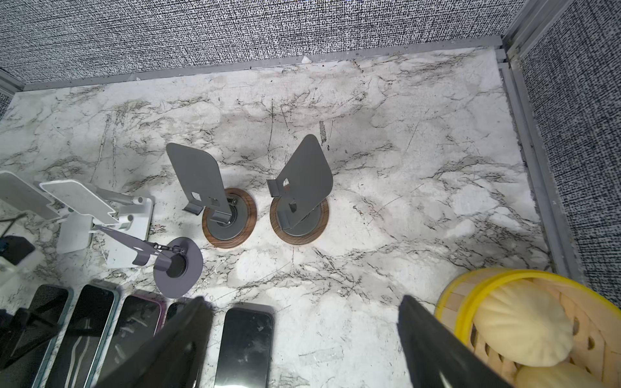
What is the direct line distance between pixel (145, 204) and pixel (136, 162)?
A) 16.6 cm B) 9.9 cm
B
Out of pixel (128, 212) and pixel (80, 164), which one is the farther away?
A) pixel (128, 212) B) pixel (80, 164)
B
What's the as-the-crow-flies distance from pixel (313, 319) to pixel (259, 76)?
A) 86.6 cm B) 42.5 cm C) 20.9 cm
B
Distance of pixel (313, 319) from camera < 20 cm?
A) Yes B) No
B
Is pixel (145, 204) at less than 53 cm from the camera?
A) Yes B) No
A
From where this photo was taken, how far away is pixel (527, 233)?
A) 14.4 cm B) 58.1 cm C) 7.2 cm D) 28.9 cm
D
